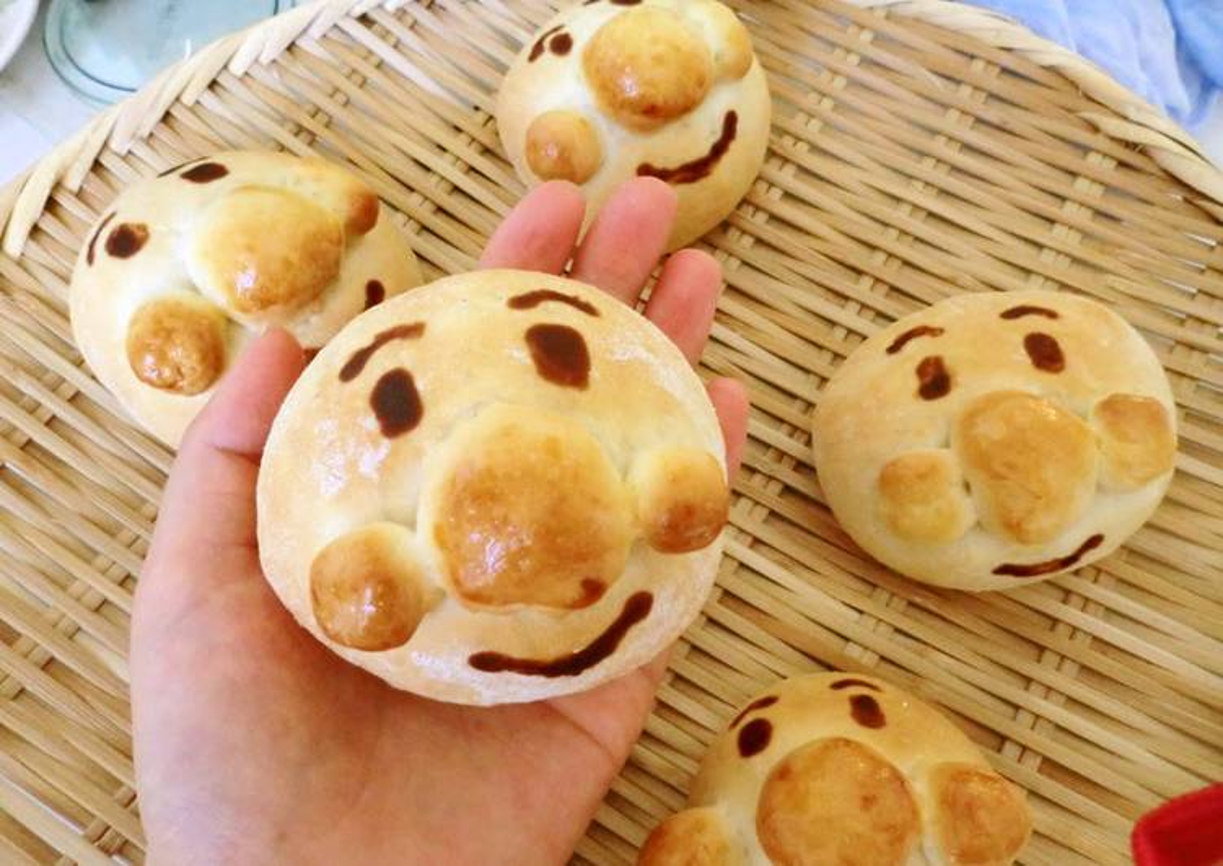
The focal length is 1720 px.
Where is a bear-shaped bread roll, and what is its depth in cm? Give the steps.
Location: (494, 489)
Edges: (259, 518), (722, 463)
Apparent size = √((722 - 259)² + (518 - 463)²) = 466 px
Physical size ≈ 9.5 cm
Distance = focal length · physical size / apparent size = 1720 · 9.5 / 466 = 35.1 cm
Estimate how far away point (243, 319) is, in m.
0.430
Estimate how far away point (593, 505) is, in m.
0.337
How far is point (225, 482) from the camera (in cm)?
40.0
